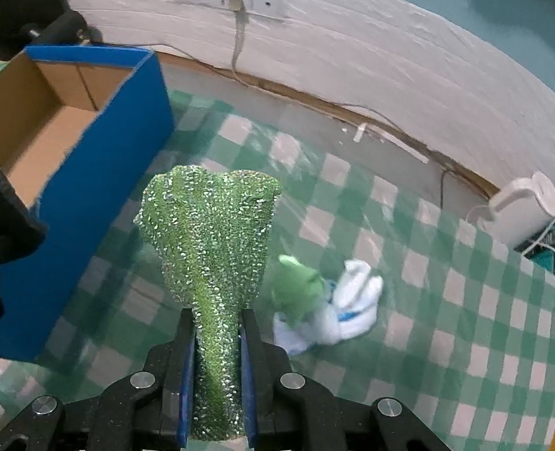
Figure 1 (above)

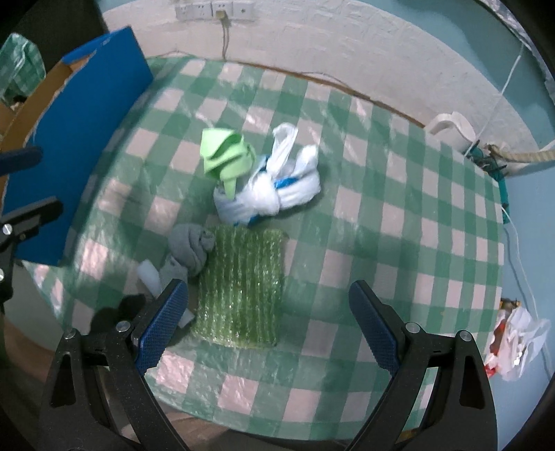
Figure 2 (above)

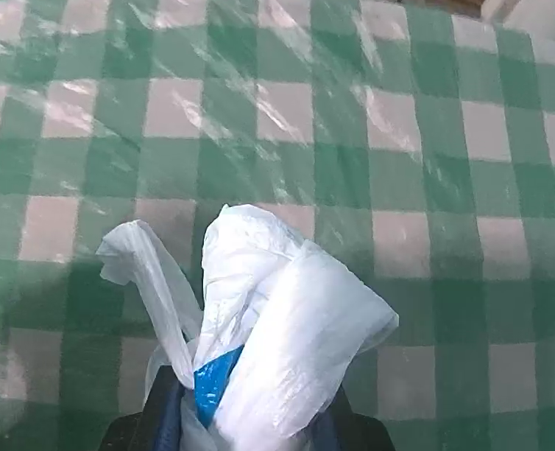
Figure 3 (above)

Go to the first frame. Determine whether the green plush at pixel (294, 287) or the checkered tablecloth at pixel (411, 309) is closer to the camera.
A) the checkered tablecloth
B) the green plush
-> B) the green plush
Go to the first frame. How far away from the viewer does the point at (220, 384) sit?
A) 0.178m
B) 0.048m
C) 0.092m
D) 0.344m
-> C) 0.092m
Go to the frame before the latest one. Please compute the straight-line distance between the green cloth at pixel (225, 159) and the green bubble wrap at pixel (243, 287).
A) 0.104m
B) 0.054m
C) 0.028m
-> A) 0.104m
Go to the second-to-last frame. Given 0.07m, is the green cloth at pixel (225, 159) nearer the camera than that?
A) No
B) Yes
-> A) No
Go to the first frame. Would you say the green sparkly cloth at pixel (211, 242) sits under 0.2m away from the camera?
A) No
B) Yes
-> B) Yes
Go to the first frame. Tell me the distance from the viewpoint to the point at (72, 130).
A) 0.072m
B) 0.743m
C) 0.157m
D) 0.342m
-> D) 0.342m
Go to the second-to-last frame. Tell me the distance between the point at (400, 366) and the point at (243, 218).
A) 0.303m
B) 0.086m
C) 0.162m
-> C) 0.162m
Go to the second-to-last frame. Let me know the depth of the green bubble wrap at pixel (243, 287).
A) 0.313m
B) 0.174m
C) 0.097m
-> B) 0.174m
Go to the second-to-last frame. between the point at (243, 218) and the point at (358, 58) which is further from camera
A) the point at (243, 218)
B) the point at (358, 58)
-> B) the point at (358, 58)
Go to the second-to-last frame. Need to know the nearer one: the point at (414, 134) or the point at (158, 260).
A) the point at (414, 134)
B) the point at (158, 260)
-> B) the point at (158, 260)
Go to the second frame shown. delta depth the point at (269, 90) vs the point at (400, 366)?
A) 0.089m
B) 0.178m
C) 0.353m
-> B) 0.178m
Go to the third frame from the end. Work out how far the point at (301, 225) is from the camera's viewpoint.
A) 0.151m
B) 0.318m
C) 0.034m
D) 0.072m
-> B) 0.318m
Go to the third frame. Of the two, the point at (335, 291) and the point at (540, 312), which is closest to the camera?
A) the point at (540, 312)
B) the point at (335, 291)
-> B) the point at (335, 291)
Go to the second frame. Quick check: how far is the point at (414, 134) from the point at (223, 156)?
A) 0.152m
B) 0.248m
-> B) 0.248m
